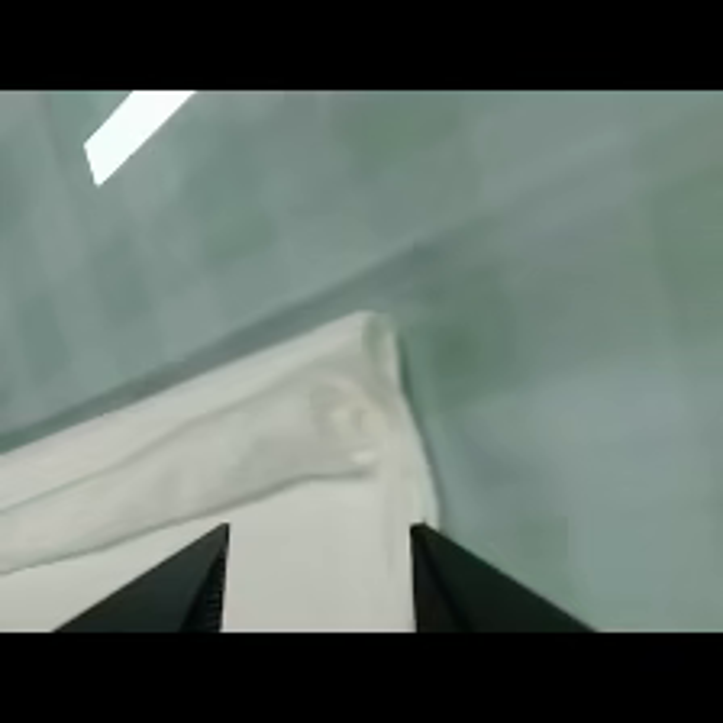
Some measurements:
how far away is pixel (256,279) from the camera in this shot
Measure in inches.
Roughly 11.0 in.
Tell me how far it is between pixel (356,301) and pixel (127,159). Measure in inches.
approx 5.1 in
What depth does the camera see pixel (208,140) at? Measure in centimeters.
The depth is 27.8 cm.
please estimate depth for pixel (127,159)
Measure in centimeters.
About 31.3 cm from the camera.
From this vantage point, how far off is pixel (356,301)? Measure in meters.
About 0.252 m from the camera.
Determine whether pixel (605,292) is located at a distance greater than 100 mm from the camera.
yes
